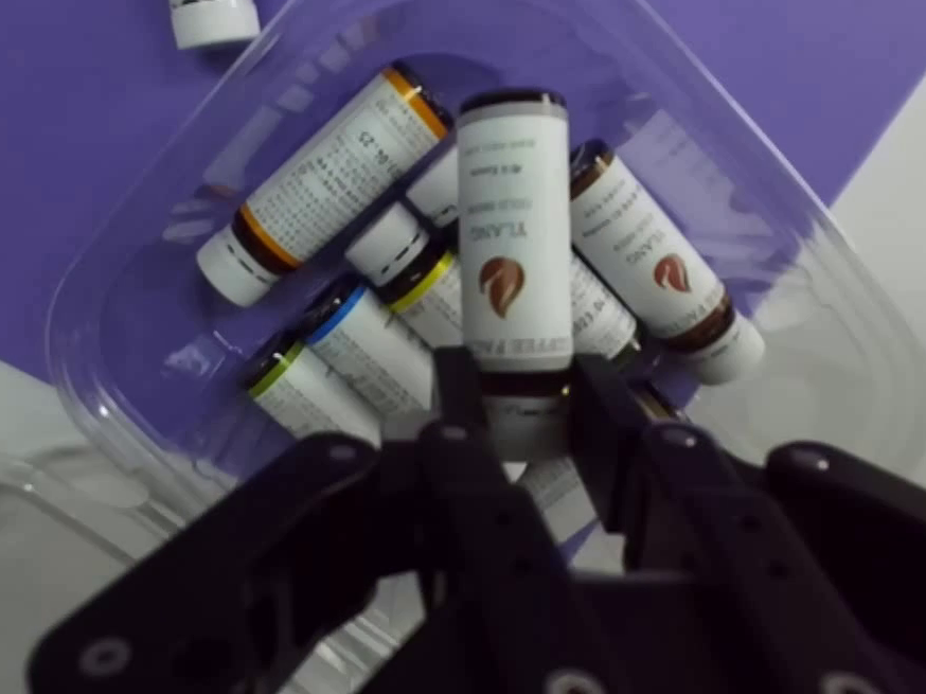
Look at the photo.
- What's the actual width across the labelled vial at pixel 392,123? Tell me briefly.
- About 0.9 inches.
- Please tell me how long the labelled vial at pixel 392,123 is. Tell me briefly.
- Probably 3.0 inches.
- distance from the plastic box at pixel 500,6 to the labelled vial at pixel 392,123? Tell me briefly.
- Straight line: 1.9 inches.
